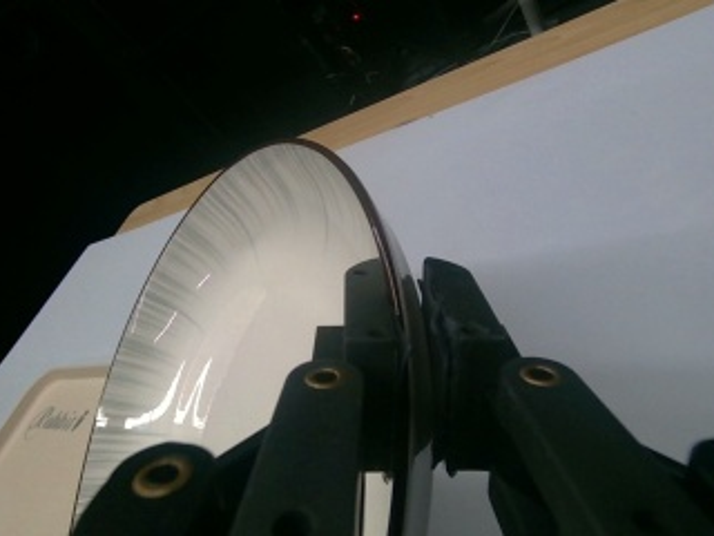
1. Pixel (677, 119) is how far from the camera (cm)? No need to be exact.
25cm
2. What is the depth value of pixel (119, 324) (cm)? No need to be exact.
50cm
3. Of the two, pixel (206, 280) and pixel (233, 499), which one is farther back?
pixel (206, 280)
